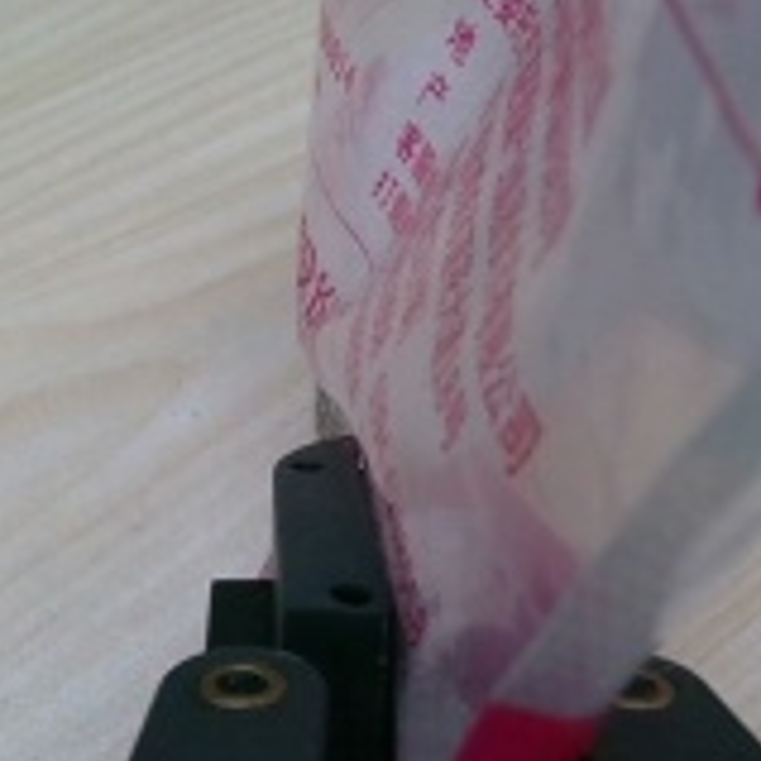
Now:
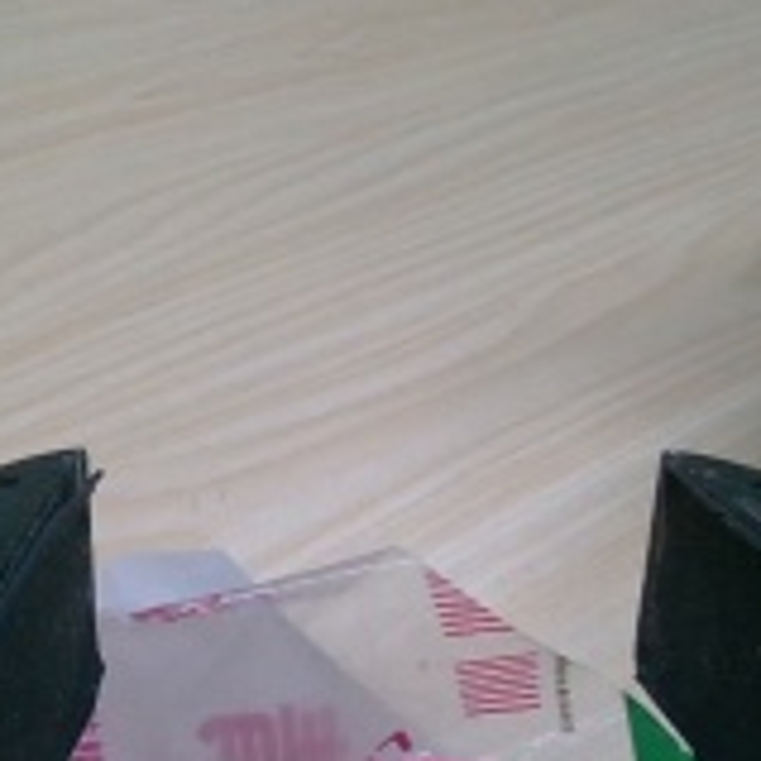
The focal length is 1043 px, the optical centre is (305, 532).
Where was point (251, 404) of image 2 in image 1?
[231, 190]
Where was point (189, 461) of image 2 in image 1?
[156, 270]
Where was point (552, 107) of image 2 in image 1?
out of view
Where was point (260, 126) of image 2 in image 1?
out of view
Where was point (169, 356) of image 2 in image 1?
[115, 139]
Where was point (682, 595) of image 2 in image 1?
on the gripper
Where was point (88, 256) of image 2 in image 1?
out of view
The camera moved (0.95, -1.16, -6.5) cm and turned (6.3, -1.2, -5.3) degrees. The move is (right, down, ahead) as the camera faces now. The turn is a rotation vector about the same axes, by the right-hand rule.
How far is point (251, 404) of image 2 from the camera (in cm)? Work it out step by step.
Same point in image 1: (231, 190)
Lens distortion: small
Without the rotation = (231, 190) rotated by (-6.3, 1.2, 5.3) degrees = (280, 309)
Parallax in y = 309 − 404 = -95 px
Pixels from centre = 309 − 532 = -223 px
Depth = (focal length × move down − pixels from centre × move ahead) / parallax = (1043 × (-1.16) − (-223) × (-6.5)) / (-95) = (-1209.88 − 1449.5) / (-95) = -2659.38 / (-95) = 28.0 cm
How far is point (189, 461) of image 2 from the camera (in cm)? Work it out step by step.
Same point in image 1: (156, 270)
Lens distortion: small
Without the rotation = (156, 270) rotated by (-6.3, 1.2, 5.3) degrees = (200, 378)
Parallax in y = 378 − 461 = -83 px
Pixels from centre = 378 − 532 = -154 px
Depth = (focal length × move down − pixels from centre × move ahead) / parallax = (1043 × (-1.16) − (-154) × (-6.5)) / (-83) = (-1209.88 − 1001) / (-83) = -2210.88 / (-83) = 26.6 cm
